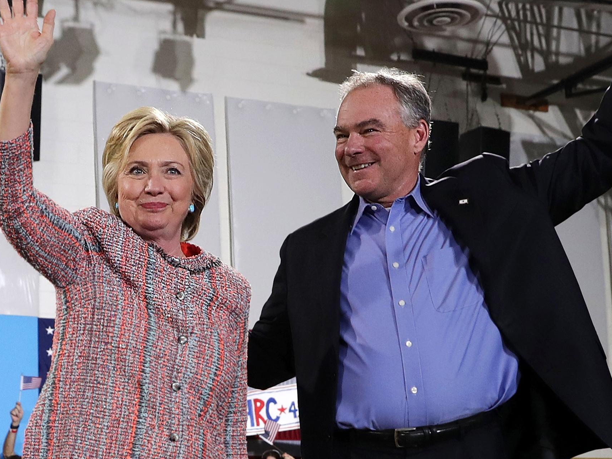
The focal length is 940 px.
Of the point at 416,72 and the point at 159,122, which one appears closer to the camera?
the point at 159,122

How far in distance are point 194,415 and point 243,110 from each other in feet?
20.6

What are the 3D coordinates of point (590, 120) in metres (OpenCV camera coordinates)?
(0.73, -0.28, 2.41)

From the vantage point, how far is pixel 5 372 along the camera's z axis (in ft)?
21.9

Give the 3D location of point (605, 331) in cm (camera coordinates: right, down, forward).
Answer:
(289, 99, 905)

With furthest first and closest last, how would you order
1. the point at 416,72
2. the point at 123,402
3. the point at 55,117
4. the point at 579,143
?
the point at 416,72 → the point at 55,117 → the point at 579,143 → the point at 123,402

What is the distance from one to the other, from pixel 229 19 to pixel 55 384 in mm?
6827

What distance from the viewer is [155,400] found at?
5.89 ft

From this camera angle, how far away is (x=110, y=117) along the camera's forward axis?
294 inches

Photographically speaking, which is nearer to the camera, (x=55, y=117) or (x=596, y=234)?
(x=55, y=117)

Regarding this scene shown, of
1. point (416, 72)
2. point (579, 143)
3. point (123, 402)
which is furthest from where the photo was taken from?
point (416, 72)

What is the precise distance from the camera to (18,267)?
704 centimetres

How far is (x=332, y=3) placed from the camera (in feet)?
28.6

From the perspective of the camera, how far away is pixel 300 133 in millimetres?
8111

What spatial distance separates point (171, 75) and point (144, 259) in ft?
20.4

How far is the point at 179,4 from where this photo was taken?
8092 millimetres

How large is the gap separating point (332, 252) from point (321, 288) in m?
0.11

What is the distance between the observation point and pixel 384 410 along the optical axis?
2.27 metres

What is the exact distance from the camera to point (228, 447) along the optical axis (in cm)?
198

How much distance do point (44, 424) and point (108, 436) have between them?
0.12m

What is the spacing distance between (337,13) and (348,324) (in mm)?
6742

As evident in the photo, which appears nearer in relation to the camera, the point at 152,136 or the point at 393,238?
the point at 152,136

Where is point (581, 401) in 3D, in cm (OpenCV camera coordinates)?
(63, 39, 216)
